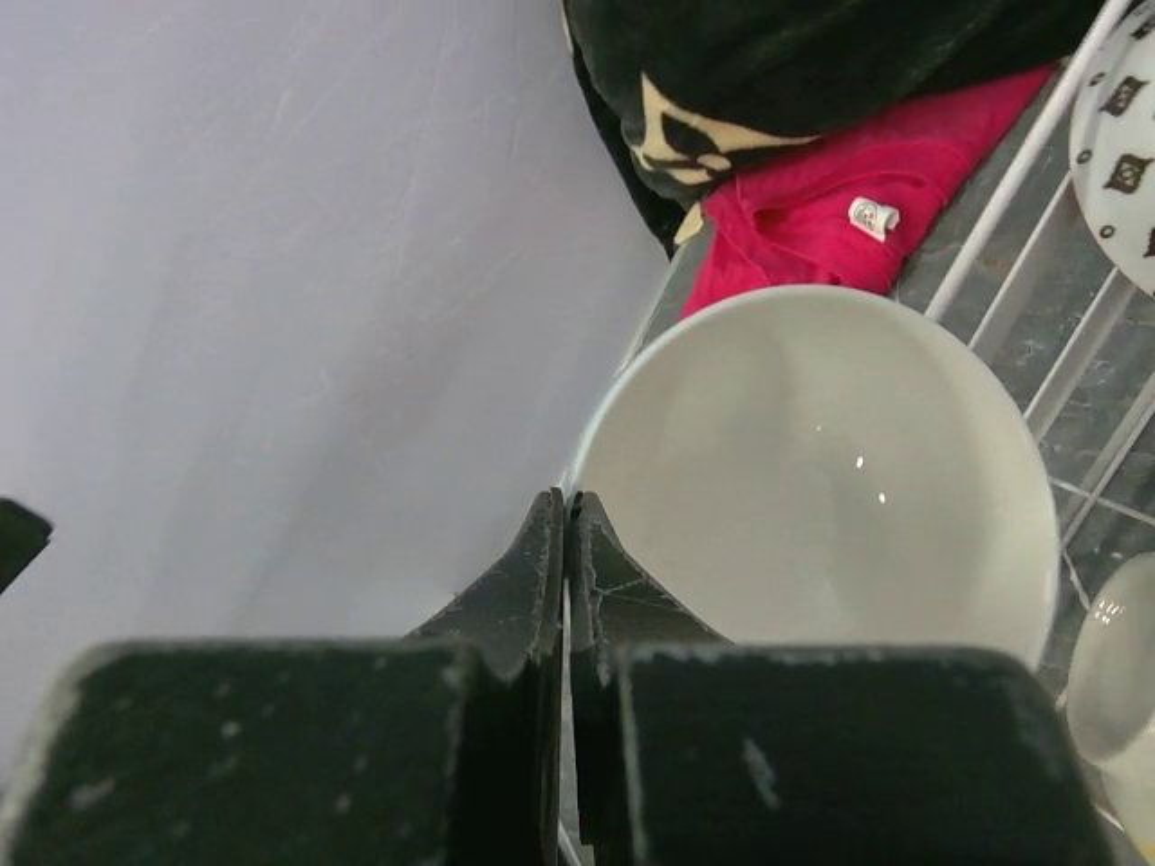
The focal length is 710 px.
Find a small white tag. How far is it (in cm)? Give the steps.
Location: (872, 217)
Edge pixels: (850, 206), (893, 228)
Apparent size = √((893 − 850)² + (228 − 206)²) = 48 px
Actual size ≈ 2.8 cm
Depth = focal length × actual size ÷ apparent size = 710 × 2.8 ÷ 48 = 41.4 cm
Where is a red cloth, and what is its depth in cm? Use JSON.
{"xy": [787, 233], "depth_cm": 45.8}
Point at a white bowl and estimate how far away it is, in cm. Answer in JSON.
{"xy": [807, 459], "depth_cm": 18.8}
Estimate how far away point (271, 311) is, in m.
0.544
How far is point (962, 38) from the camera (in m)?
0.326
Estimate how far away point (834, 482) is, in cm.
18.6
